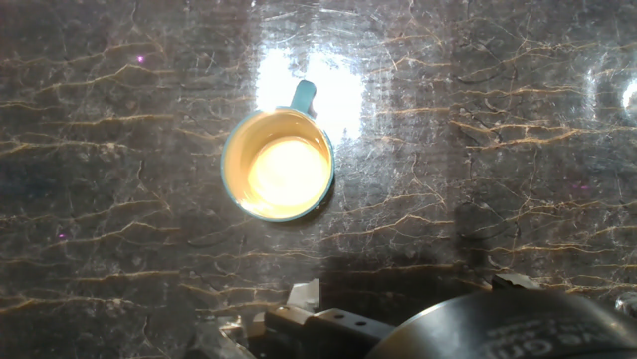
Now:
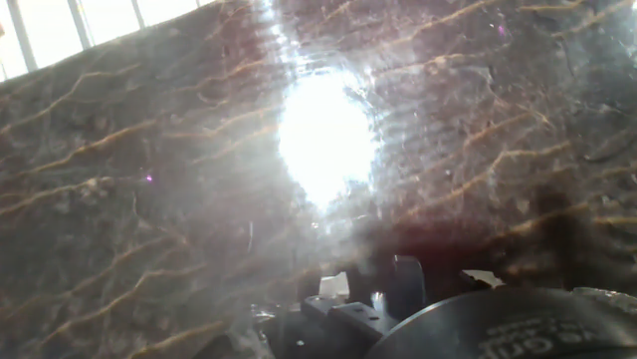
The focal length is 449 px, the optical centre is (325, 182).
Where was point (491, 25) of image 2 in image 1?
out of view
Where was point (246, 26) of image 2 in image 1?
out of view
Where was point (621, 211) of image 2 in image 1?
[470, 121]
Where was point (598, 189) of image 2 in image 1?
[459, 102]
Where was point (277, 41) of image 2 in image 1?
out of view
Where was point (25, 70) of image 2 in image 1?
out of view
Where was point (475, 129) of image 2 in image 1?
[391, 34]
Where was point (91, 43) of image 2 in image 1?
out of view
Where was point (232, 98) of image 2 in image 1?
out of view
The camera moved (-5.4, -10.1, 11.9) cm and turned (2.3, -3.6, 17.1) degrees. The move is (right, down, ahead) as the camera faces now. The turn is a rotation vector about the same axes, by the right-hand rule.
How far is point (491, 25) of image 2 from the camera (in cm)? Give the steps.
Same point in image 1: out of view, so can't triangulate
Depth: about 30.5 cm
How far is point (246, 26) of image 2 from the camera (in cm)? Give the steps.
Same point in image 1: out of view, so can't triangulate
Depth: about 31.8 cm
